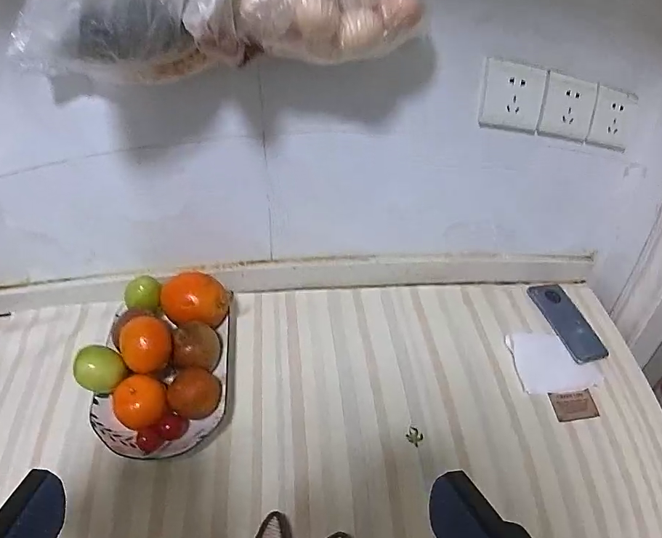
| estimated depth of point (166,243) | 579 mm. |
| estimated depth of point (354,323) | 598 mm. |
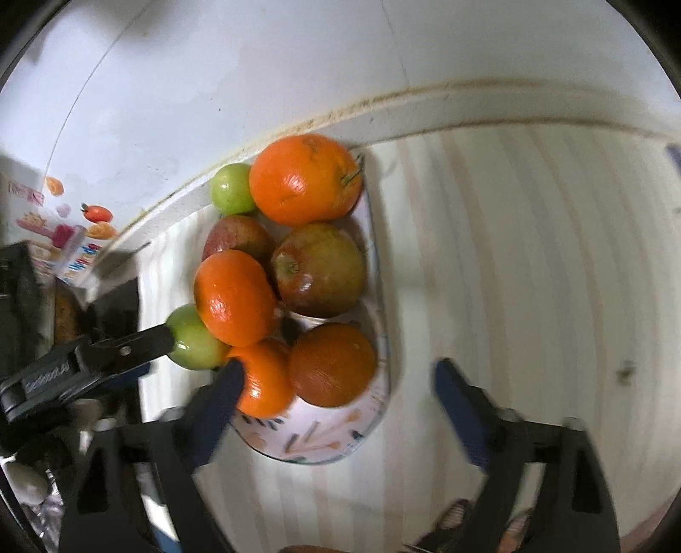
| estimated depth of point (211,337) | 171 mm. |
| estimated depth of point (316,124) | 205 mm. |
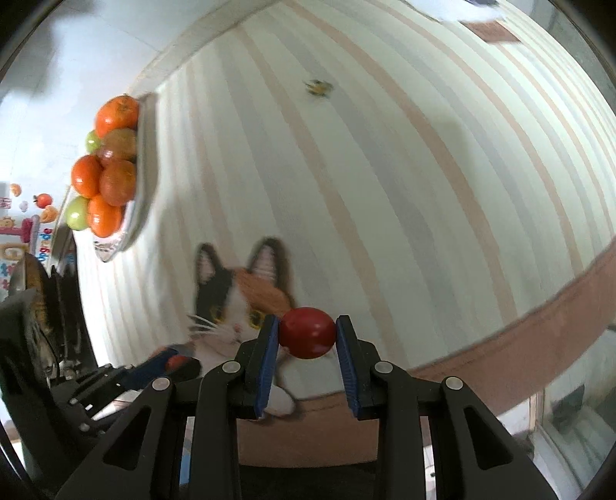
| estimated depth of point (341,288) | 158 mm. |
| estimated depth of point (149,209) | 234 mm. |
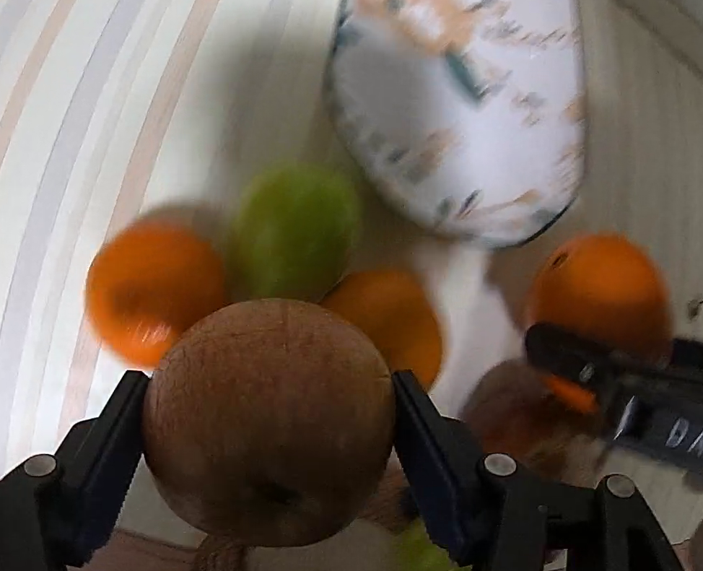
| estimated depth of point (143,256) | 171 mm. |
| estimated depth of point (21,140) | 189 mm. |
